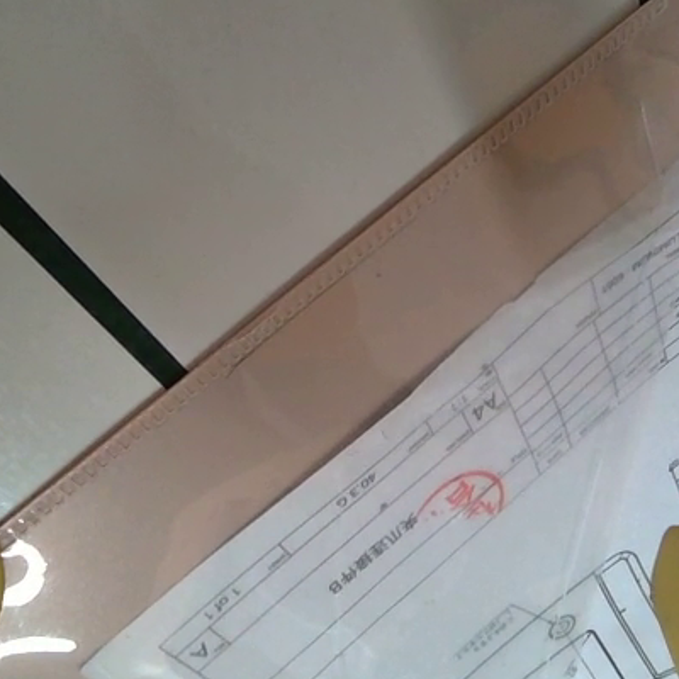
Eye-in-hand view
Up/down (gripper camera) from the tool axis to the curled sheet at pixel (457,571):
Down.
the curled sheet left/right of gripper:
Right.
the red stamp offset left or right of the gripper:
Right by 0.032 metres.
